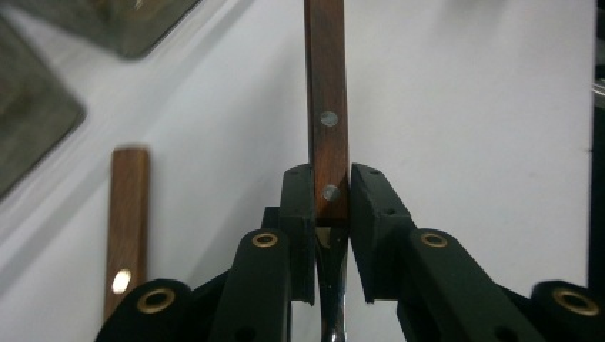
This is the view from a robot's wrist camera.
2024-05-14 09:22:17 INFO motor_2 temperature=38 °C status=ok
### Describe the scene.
A black gripper holds a utensil with a brown wooden handle and a shiny metal part over a white surface. Another wooden handle lies to the left. Grey objects with rounded corners are at the upper left.

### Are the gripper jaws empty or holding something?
The jaws are holding something.

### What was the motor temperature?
The motor temperature was 38 °C.

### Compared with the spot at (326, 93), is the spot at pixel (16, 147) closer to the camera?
no

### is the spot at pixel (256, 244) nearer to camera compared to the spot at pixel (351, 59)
yes

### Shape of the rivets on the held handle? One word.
Round

